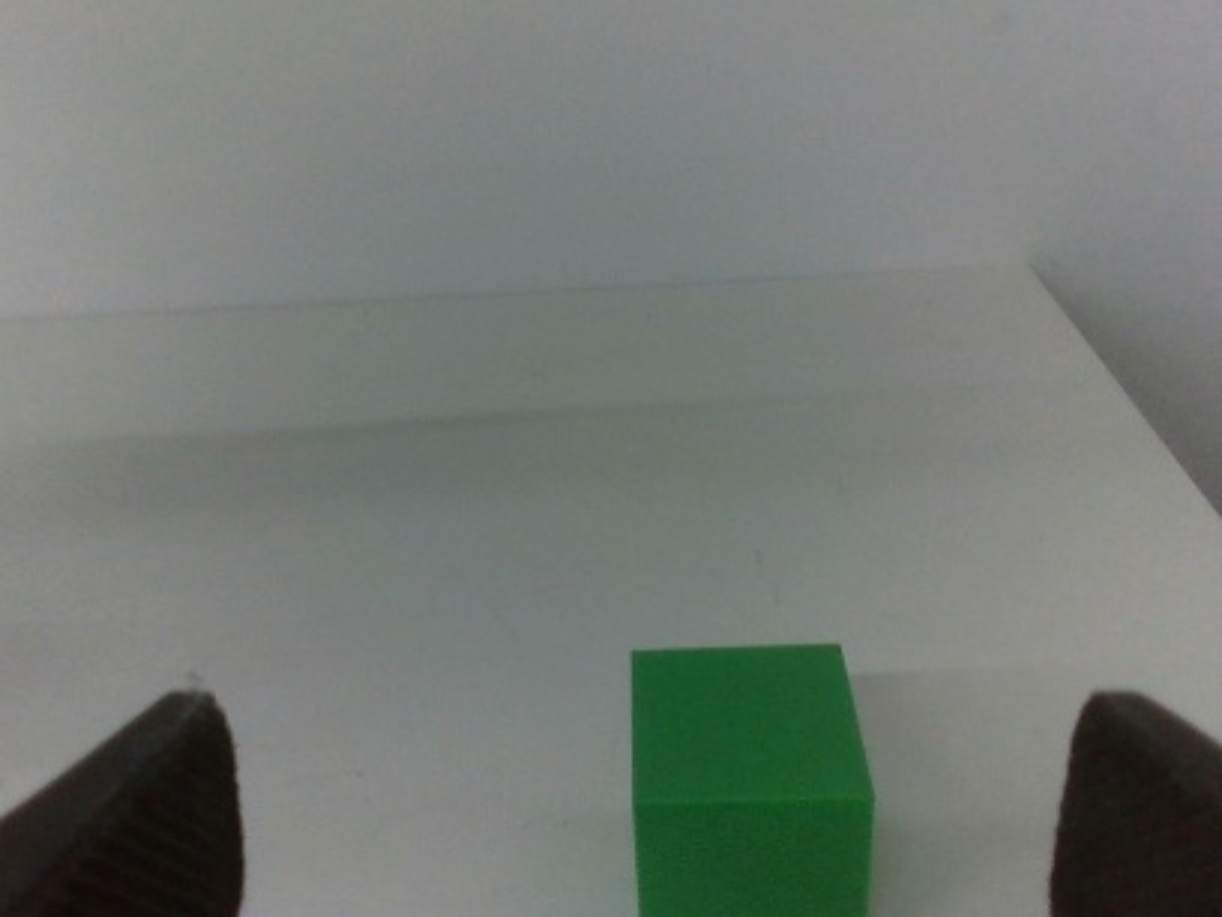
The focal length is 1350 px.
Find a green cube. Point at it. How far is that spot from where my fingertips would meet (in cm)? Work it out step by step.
Where the fingertips would meet: at (651, 792), depth: about 11.9 cm
Green cube: at (747, 801), depth: about 28.5 cm
Ahead = object depth - fingertip depth = 28.5 - 11.9 = 16.6 cm
Right of the fingertips: about 2.9 cm
Down from the fingertips: about 4.6 cm
Distance = sqrt(ahead^2 + right^2 + down^2) = sqrt(16.6^2 + 2.9^2 + 4.6^2) = 17.5 cm
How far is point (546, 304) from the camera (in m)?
0.64
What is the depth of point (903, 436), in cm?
52.5
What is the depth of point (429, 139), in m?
0.62
